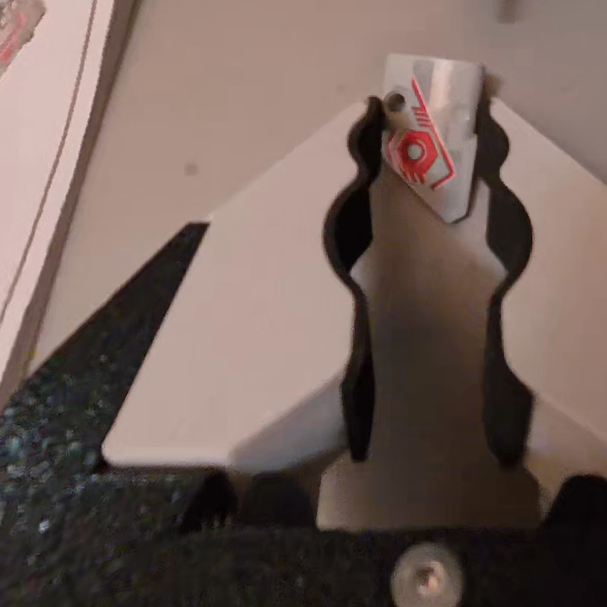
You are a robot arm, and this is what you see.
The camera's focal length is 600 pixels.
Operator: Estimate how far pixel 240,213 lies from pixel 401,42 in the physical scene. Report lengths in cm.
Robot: 8
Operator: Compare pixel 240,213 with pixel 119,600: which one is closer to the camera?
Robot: pixel 119,600
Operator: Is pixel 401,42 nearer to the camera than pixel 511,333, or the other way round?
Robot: pixel 511,333
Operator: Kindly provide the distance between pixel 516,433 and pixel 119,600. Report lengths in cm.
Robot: 4
